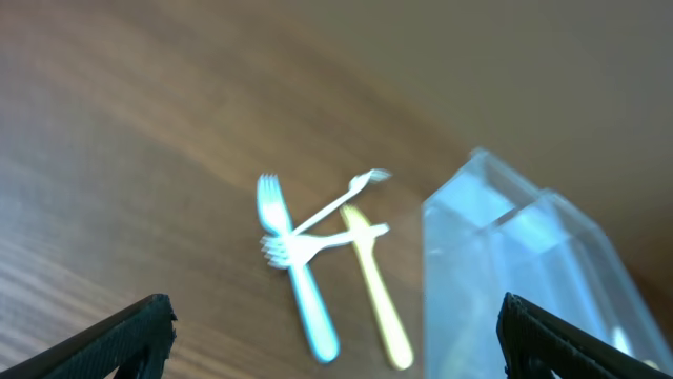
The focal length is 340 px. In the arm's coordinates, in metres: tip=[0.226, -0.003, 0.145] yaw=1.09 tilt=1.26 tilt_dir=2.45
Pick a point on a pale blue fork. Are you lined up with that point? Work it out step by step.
Pale blue fork: at (271, 208)
Where the gripper would land if lowered straight down: below the image
Gap right in the image ≈ 0.026 m
Gap up in the image ≈ 0.149 m
Image right, in the arm's axes = (cos(yaw), sin(yaw)) = (cos(1.09), sin(1.09)) = (0.462, 0.887)
Image up, in the arm's axes = (-sin(yaw), cos(yaw)) = (-0.887, 0.462)
Move = gap right × image right + gap up × image up = 0.026 × (0.462, 0.887) + 0.149 × (-0.887, 0.462) = (-0.120, 0.092) m
Goal = tip + move = (0.226, -0.003) + (-0.120, 0.092) = (0.106, 0.089) m
Length of the move = √((-0.120)² + 0.092²) = 0.151 m
Lined up (within 0.02 m)? 0.151 ≥ 0.02, so no
